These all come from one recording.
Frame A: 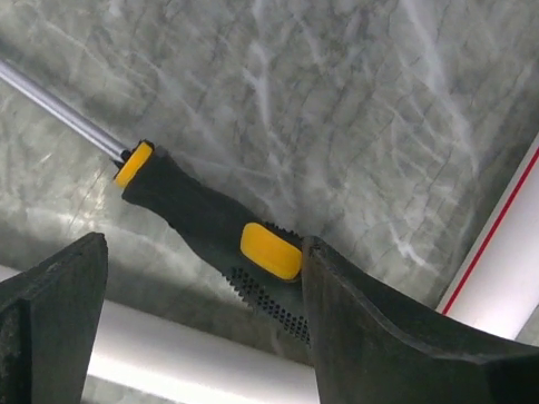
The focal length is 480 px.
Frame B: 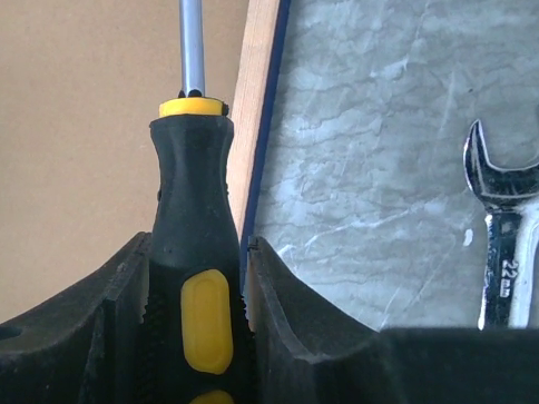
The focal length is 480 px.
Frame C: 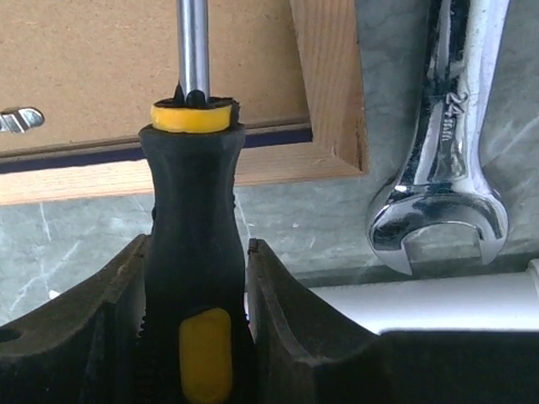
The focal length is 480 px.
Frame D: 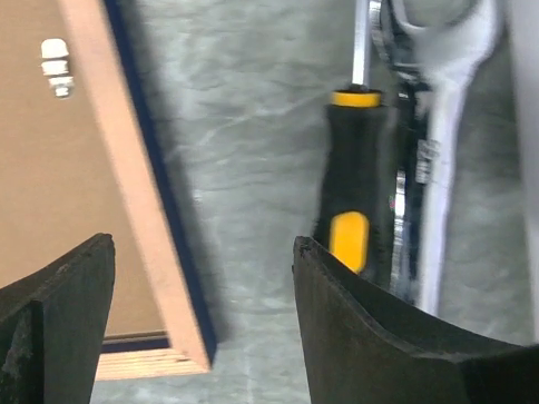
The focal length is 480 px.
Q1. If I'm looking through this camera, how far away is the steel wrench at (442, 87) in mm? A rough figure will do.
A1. 176

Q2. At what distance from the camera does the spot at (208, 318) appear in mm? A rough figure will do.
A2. 226

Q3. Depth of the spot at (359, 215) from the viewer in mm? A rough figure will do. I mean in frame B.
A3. 243

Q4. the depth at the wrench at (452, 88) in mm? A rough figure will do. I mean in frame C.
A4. 141

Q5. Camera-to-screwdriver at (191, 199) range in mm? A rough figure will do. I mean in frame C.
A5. 105

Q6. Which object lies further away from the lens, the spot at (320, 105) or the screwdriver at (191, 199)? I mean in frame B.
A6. spot at (320, 105)

